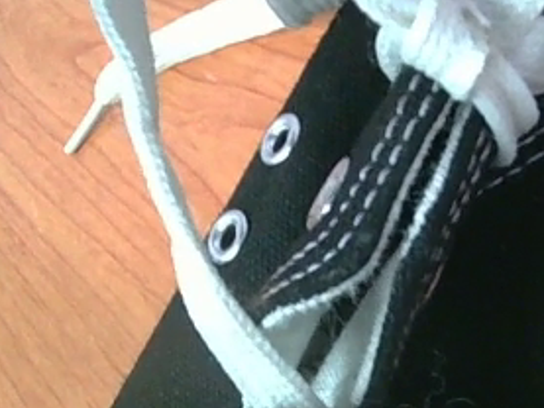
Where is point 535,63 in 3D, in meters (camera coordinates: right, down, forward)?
(0.029, -0.015, 0.082)

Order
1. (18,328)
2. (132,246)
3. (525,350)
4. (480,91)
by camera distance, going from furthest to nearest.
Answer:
(18,328) → (132,246) → (525,350) → (480,91)

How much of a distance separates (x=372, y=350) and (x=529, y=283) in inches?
1.10

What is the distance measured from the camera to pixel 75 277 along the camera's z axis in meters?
0.20

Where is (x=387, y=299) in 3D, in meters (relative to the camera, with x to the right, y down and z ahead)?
(0.013, 0.010, 0.083)

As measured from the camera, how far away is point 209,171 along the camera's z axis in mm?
179

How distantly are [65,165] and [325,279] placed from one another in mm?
147

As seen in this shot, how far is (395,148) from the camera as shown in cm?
7.9

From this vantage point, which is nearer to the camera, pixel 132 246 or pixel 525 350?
pixel 525 350

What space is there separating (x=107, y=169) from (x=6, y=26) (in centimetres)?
7.4

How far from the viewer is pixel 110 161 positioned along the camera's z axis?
20.1 centimetres

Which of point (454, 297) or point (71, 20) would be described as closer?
point (454, 297)

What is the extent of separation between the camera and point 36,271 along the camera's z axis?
0.694ft

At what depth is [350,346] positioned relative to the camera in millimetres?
88

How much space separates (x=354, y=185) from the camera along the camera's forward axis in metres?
0.08

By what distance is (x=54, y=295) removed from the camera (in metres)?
0.20

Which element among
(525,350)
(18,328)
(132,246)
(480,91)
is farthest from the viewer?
(18,328)

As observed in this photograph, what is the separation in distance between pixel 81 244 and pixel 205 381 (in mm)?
95

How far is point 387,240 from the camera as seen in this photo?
81 mm

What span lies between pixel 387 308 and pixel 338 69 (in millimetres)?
46

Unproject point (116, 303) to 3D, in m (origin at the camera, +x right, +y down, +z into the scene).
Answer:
(-0.037, 0.024, 0.190)

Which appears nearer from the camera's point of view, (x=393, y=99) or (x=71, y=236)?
(x=393, y=99)
